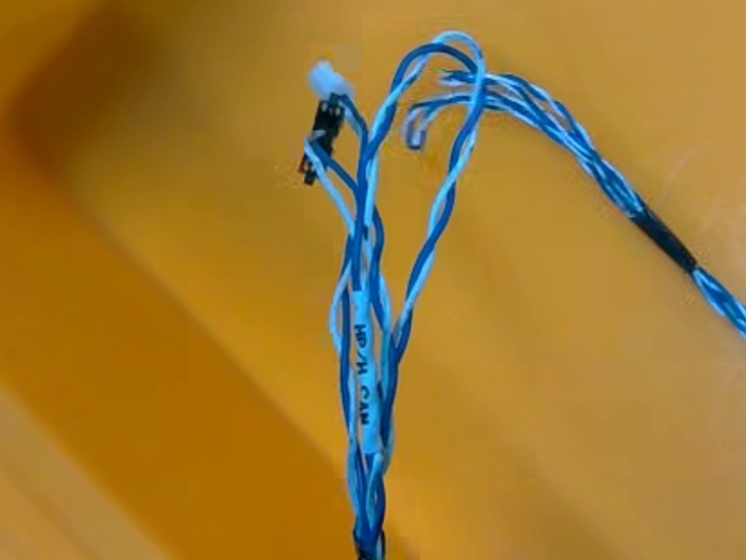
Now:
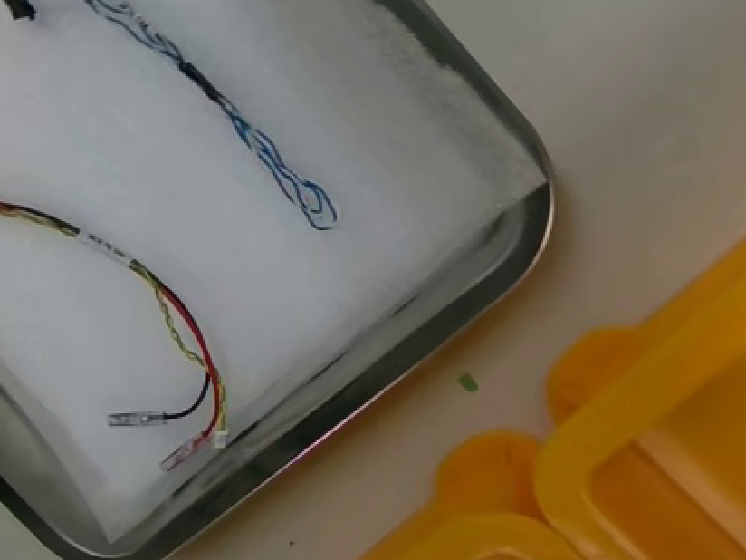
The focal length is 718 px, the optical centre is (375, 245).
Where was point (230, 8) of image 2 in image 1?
out of view
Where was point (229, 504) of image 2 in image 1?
out of view
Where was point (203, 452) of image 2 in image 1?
out of view
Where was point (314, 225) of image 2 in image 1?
out of view
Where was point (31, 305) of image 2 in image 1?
out of view
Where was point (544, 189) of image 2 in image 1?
out of view
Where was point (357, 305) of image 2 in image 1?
out of view
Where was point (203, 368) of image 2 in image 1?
out of view
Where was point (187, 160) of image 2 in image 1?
out of view
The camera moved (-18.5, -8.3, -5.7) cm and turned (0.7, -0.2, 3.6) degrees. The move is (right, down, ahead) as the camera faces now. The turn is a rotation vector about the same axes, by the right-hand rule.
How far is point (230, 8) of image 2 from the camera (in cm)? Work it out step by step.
Match in image 1: out of view, so can't triangulate
Depth ≈ 25.2 cm
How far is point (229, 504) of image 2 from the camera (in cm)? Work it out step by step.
Match in image 1: out of view, so can't triangulate
Depth ≈ 27.2 cm
